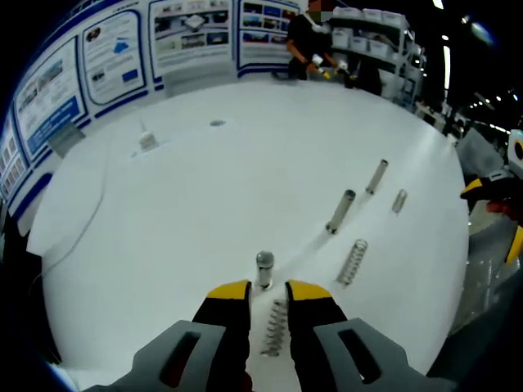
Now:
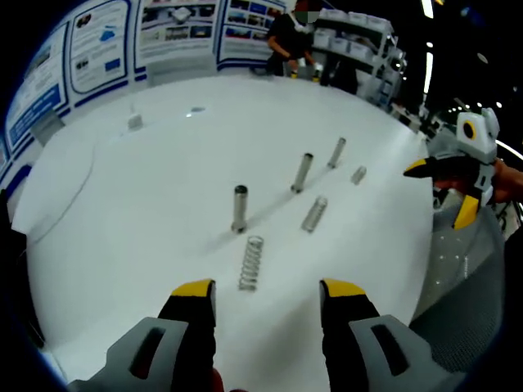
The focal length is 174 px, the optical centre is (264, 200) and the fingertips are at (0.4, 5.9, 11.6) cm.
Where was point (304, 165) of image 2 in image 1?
[344, 205]
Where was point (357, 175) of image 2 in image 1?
[398, 202]
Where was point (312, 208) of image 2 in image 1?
[350, 253]
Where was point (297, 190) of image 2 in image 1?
[333, 229]
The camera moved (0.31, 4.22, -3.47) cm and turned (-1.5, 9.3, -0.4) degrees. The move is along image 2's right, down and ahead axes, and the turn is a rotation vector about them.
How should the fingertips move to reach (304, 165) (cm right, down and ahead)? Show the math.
Match in image 1: (344, 205)
Lens distortion: small
Corrected for the turn = (344, 205) rotated by (1.5, -9.3, 0.4) degrees = (312, 201)
Parallax in y = 201 - 165 = 36 px
Pixels from centre = 201 - 200 = 1 px
Depth = (focal length * move down - pixels from centre * move ahead) / parallax = (174 * 4.22 - 1 * (-3.47)) / 36 = (734.28 - (-3.47)) / 36 = 737.75 / 36 = 20.5 cm
Right of the camera ~ 4.9 cm
Down from the camera ~ -4.2 cm
Offset = (right, down, depth) - fingertips = (4.9, -4.2, 20.5) - (0.4, 5.9, 11.6) = (4.5, -10.1, 8.9) cm
Is that point where the fingertips would close? no
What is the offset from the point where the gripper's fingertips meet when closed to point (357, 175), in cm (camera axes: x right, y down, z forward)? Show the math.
Match in image 1: (398, 202)
Lens distortion: too large to triangulate
Estimated depth ~ 27.3 cm
Right of the camera ~ 16.3 cm
Down from the camera ~ -4.3 cm
Offset = (right, down, depth) - fingertips = (16.3, -4.3, 27.3) - (0.4, 5.9, 11.6) = (15.9, -10.2, 15.7) cm
Is that point where the fingertips would close? no
